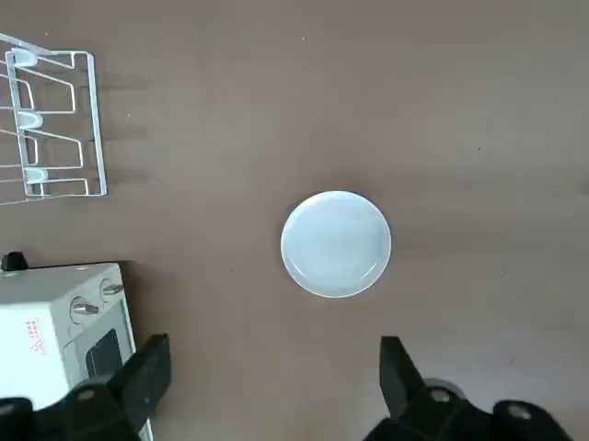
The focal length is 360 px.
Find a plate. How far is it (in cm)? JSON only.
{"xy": [336, 241], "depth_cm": 61.4}
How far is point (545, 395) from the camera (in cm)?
66.8
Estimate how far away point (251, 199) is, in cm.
61.0
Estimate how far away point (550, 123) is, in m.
0.57
